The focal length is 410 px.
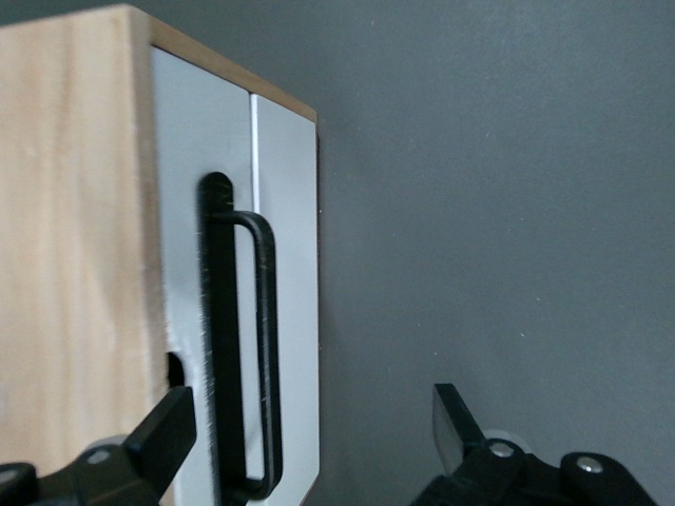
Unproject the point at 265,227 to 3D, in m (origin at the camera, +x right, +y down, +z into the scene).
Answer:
(-0.039, -0.016, 0.214)

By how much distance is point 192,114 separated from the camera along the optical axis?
202 millimetres

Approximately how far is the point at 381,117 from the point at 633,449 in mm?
330

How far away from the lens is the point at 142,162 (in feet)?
0.570

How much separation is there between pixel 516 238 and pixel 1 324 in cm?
33.8

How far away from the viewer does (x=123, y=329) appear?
0.183 m

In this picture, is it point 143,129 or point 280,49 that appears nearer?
point 143,129

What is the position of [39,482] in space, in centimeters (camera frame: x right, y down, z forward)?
(-7.5, 5.6, 10.2)

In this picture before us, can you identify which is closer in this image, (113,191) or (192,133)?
(113,191)

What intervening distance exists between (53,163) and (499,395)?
34.5 cm

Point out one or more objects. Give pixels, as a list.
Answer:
- black wire handle (268, 347)

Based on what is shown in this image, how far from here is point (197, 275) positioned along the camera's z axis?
211mm

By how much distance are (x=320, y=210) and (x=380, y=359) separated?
0.480ft

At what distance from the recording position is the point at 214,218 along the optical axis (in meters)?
0.215

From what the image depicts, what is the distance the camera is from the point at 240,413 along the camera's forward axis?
0.241 m

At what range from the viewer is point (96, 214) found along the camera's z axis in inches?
7.08

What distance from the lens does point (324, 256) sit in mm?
376

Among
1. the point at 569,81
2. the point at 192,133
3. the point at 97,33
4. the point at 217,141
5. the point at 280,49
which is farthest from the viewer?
the point at 280,49
